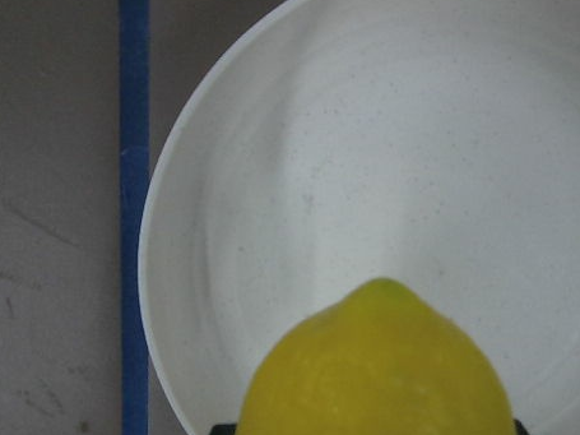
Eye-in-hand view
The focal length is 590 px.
**Report the depth value at point (97, 125). In m, please. Reply in plain English.**
Approximately 0.206 metres.

**Estimate how far from the lens point (388, 230) is. In m, please. Reply in plain English.**
The depth is 0.204 metres.

**How much distance lies between point (176, 97) and point (578, 331), point to point in m? Reply in plain English.**
Somewhere around 0.163 metres.

**Figure out the depth difference between point (176, 97) and the closer point (465, 341)
In m, please. Reply in plain English.**
I'd say 0.031 metres.

**Let me know the depth of point (578, 331). In m, please. Reply in plain English.**
Depth: 0.207 metres.

**How far off is point (291, 190) from whoever took this picture in m? Reply in plain English.**
Around 0.202 metres.

**How far is point (291, 190) to point (388, 230) in m? Reply in plain English.**
Straight line: 0.036 metres.

**the camera and point (528, 166) more than 0.09 metres apart? (Y/N)**
Y.

